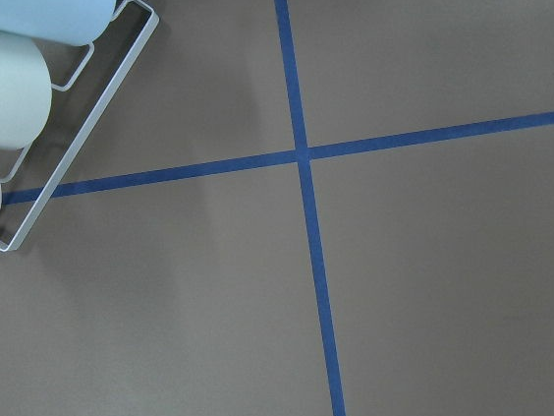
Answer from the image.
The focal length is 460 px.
Query: How much distance lies between the spot at (546,218) and the spot at (39,33), point to point in centimeters?
Result: Approximately 38.5 cm
Query: Any idea how far the spot at (78,221) is from the spot at (156,46) in centimeters?
Result: Approximately 15.8 cm
Query: Camera-to-spot at (546,218) range in centimeters?
Result: Approximately 36.3 cm
Query: Camera-to-spot at (477,287) range in centimeters?
Result: Approximately 36.6 cm
Query: Need depth of the spot at (39,33) from the camera. Measure in centimeters.
Result: Approximately 27.7 cm
